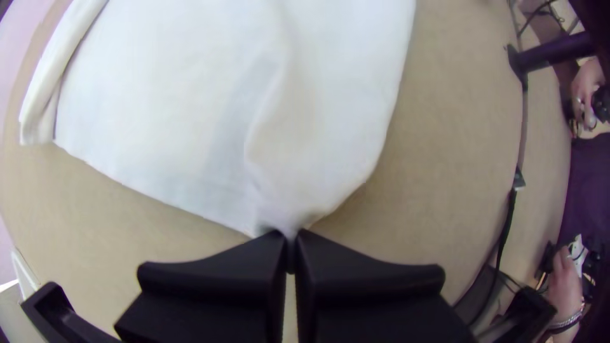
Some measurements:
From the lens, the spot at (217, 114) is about 13cm away.
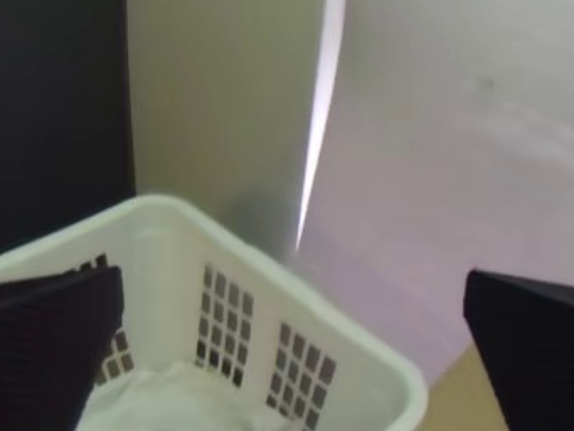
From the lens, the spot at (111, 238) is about 65cm away.
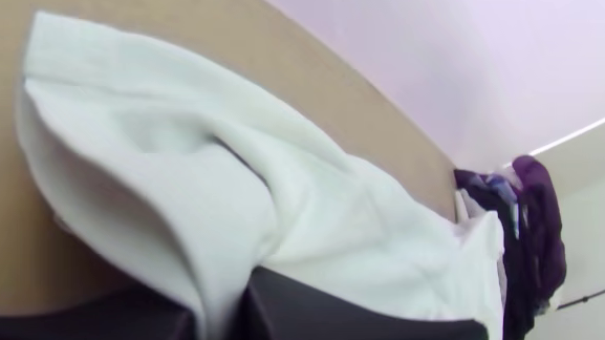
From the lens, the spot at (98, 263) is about 12cm away.
